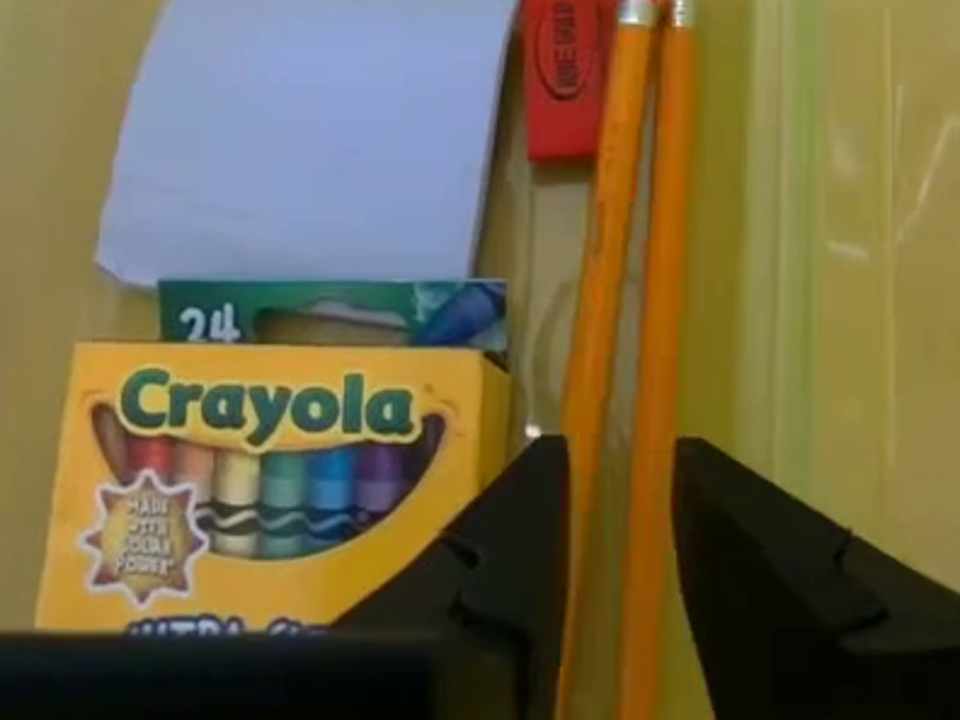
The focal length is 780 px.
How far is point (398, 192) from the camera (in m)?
0.154
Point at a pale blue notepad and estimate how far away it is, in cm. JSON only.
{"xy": [311, 115], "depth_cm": 15.9}
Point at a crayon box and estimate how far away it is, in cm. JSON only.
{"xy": [270, 486], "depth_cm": 12.6}
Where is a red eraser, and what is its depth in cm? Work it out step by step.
Location: (566, 56)
Edges: (524, 60), (607, 60)
Span in pixels = 607 − 524 = 83 px
True span ≈ 1.7 cm
Distance = focal length × true span ÷ span in pixels = 780 × 1.7 ÷ 83 = 16.0 cm
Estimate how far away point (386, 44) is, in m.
0.161
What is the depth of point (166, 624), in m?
0.123
